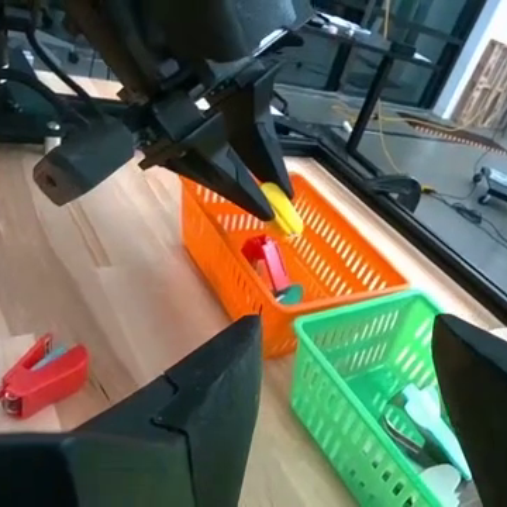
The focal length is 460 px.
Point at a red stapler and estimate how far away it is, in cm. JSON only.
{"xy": [42, 373], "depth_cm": 20.8}
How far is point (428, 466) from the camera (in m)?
0.228
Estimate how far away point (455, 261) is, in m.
0.461
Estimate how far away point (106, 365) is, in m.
0.241
